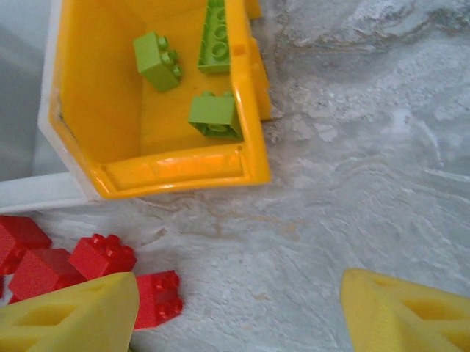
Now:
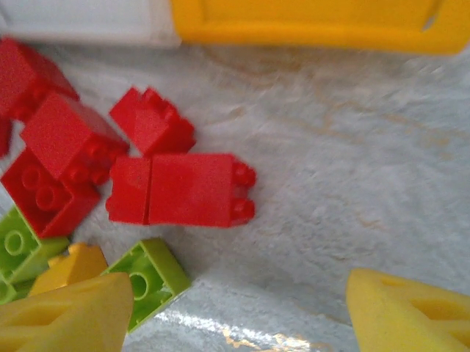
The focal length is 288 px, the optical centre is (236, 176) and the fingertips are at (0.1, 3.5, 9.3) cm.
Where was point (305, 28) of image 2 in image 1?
[177, 184]
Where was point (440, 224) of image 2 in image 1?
[302, 286]
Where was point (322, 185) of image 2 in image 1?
[224, 275]
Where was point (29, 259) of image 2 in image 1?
out of view
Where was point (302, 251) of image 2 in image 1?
[221, 327]
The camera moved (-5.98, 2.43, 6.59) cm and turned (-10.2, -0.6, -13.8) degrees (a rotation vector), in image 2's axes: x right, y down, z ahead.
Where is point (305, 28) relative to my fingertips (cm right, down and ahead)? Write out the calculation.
Same point in image 1: (177, 184)
Lens distortion: small
Without the rotation = (177, 184) rotated by (10.2, 0.6, 13.8) degrees = (185, 119)
Parallax in x = 185 - 305 = -120 px
Pixels from centre = 185 - 236 = -51 px
Depth = (focal length · move right - pixels from centre · move ahead) / parallax = (288 · (-5.98) - (-51) · 6.59) / (-120) = (-1722.24 - (-336.09)) / (-120) = -1386.15 / (-120) = 11.6 cm
Right of the camera = (x - centre x) · depth / focal length = (305 - 236) · 11.6 / 288 = 2.8 cm
Down from the camera = (y - centre y) · depth / focal length = (28 - 176) · 11.6 / 288 = -6.0 cm
From the fingertips = (right, down, depth) - fingertips = (2.8, -6.0, 11.6) - (0.1, 3.5, 9.3) = (2.7, -9.5, 2.3) cm
Would closing now pinch that exact spot? no
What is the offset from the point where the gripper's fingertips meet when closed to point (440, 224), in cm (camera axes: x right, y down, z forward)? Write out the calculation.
Same point in image 1: (302, 286)
Lens distortion: small
Without the rotation = (302, 286) rotated by (10.2, 0.6, 13.8) degrees = (281, 243)
Parallax in x = 281 - 440 = -159 px
Pixels from centre = 281 - 236 = 45 px
Depth = (focal length · move right - pixels from centre · move ahead) / parallax = (288 · (-5.98) - 45 · 6.59) / (-159) = (-1722.24 - 296.55) / (-159) = -2018.79 / (-159) = 12.7 cm
Right of the camera ≈ 9.2 cm
Down from the camera ≈ 2.1 cm
From the fingertips = (right, down, depth) - fingertips = (9.2, 2.1, 12.7) - (0.1, 3.5, 9.3) = (9.1, -1.4, 3.4) cm
Would closing now pinch that exact spot? no
